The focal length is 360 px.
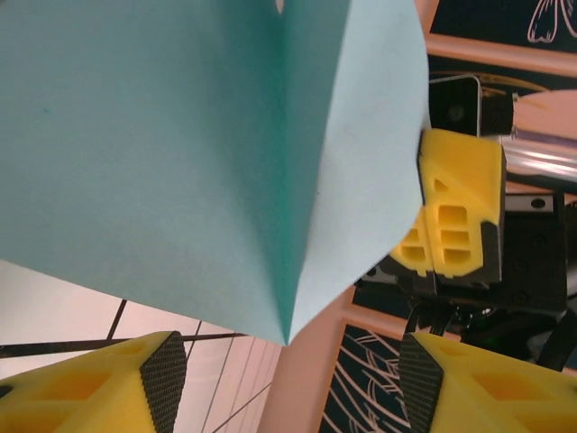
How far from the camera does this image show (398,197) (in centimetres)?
11.0

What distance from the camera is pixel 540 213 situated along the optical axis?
17.8 centimetres

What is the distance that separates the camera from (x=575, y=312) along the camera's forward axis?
22.8 cm

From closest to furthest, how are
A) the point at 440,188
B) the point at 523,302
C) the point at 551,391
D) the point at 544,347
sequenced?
the point at 551,391 → the point at 440,188 → the point at 523,302 → the point at 544,347

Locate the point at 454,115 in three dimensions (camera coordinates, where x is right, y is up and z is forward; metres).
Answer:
(0.097, 0.060, 0.205)

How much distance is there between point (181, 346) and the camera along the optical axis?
94 mm

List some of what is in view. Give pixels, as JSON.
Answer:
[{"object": "paper", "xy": [180, 135]}]

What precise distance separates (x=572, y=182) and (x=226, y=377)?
785 millimetres

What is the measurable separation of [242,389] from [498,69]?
641mm

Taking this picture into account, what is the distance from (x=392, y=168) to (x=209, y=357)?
23.9cm

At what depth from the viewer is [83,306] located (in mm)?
131

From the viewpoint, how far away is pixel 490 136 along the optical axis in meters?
0.206

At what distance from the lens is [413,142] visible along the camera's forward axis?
114 mm

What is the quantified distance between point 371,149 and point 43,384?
0.092 metres

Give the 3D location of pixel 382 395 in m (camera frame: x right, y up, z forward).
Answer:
(0.187, -0.344, 0.690)

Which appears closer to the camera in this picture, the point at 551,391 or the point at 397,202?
the point at 551,391

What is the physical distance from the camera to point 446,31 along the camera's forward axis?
56.1cm

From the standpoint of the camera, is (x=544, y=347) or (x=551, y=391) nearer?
(x=551, y=391)
